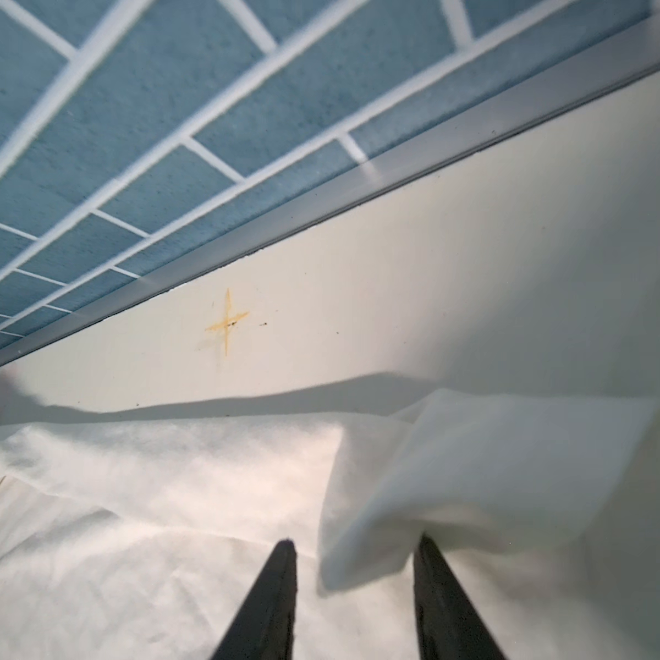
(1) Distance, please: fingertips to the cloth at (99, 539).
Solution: Approximately 20.7 cm
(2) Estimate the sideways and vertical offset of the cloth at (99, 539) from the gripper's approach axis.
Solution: Left by 14.9 cm, down by 11.2 cm
